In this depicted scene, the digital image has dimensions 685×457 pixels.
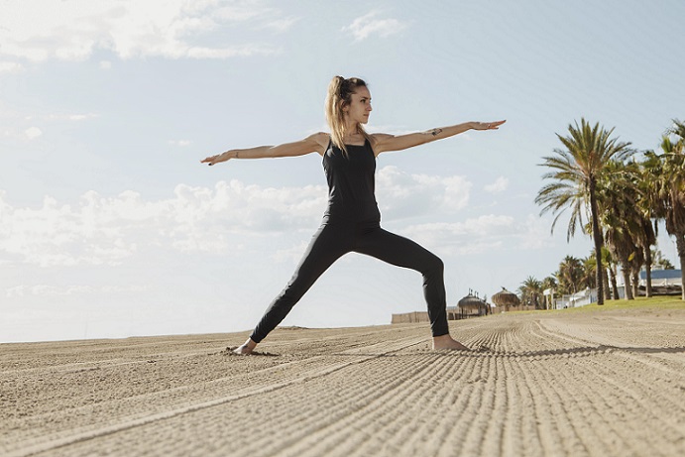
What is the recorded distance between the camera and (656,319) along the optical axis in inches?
439

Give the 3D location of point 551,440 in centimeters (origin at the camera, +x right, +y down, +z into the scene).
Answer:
(48, 48, 151)

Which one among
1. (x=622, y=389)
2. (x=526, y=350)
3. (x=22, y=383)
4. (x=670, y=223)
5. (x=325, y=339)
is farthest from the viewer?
(x=670, y=223)

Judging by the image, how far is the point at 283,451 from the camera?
1.44 meters

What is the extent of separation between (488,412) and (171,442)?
89cm

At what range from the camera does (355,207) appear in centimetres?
482

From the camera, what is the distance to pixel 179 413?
205cm

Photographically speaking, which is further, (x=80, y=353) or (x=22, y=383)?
(x=80, y=353)

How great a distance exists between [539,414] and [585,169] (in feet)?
126

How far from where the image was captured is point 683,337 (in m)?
5.40

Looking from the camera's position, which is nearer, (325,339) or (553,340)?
(553,340)

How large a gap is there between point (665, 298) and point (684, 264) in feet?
10.4

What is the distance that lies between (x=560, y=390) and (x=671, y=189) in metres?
37.2

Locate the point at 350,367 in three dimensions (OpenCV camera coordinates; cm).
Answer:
(4, 73, 350)

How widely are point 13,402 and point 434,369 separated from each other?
1873 mm

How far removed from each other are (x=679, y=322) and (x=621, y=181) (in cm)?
3173

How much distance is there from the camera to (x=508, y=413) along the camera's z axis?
6.18ft

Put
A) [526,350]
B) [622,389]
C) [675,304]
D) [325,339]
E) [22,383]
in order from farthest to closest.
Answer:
[675,304]
[325,339]
[526,350]
[22,383]
[622,389]

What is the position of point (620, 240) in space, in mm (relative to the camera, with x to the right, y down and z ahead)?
(18861, 808, 45000)

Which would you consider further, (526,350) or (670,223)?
(670,223)

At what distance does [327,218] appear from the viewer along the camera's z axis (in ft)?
16.0

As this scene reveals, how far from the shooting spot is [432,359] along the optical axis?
3871mm

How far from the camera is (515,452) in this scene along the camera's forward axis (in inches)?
55.3
